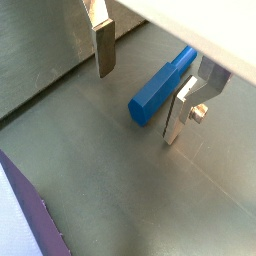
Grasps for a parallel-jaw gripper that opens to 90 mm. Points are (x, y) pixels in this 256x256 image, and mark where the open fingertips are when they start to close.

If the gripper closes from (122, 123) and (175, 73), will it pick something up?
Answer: Yes

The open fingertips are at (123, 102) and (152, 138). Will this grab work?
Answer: Yes

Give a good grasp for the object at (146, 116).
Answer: [[117, 96], [168, 136]]

